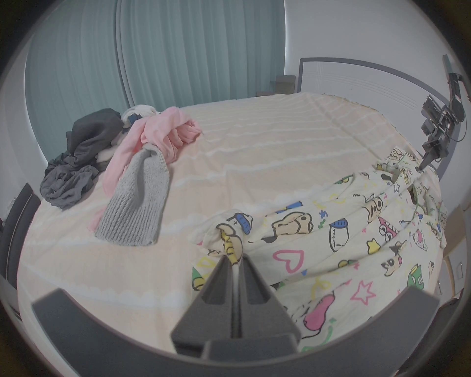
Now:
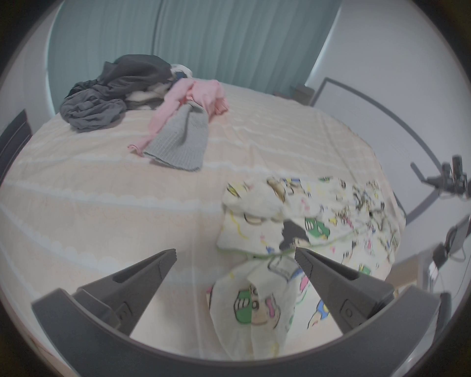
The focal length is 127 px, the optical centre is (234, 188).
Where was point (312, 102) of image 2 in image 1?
[297, 88]
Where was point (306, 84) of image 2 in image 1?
[285, 73]
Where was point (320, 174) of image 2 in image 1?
[336, 173]
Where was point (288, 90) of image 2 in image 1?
[269, 86]
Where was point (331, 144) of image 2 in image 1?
[335, 124]
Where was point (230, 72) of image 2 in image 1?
[206, 91]
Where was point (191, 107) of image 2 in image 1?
[146, 151]
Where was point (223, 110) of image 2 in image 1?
[195, 135]
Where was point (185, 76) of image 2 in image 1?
[139, 117]
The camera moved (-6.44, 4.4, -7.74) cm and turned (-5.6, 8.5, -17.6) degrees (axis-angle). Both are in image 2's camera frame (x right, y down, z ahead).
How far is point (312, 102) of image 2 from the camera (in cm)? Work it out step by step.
In image 1: (297, 88)
Lens distortion: too large to triangulate
Depth ≈ 117.2 cm
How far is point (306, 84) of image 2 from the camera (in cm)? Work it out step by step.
In image 1: (285, 73)
Lens distortion: too large to triangulate
Depth ≈ 119.9 cm
